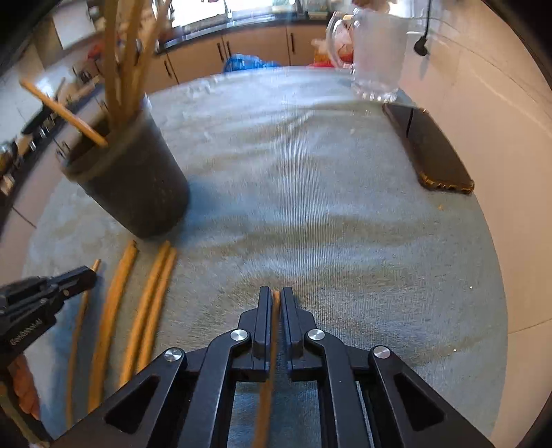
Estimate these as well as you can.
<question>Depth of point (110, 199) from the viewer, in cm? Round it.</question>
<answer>12</answer>
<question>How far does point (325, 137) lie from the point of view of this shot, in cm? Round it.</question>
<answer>21</answer>
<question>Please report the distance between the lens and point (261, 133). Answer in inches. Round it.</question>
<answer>9</answer>
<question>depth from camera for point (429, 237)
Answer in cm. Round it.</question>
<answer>14</answer>
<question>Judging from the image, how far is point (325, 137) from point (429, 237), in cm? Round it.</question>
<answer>15</answer>
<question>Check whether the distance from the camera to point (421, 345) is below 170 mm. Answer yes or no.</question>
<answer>Yes</answer>
